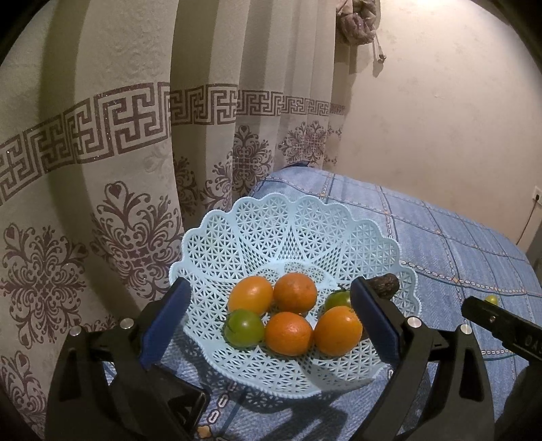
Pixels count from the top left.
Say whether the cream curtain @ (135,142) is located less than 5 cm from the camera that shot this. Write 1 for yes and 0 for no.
0
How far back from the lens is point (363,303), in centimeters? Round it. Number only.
9
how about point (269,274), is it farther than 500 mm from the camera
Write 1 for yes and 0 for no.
0
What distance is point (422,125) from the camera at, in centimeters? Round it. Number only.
77
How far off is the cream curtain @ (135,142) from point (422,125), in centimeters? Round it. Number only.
118
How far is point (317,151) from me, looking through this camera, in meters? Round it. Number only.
0.67
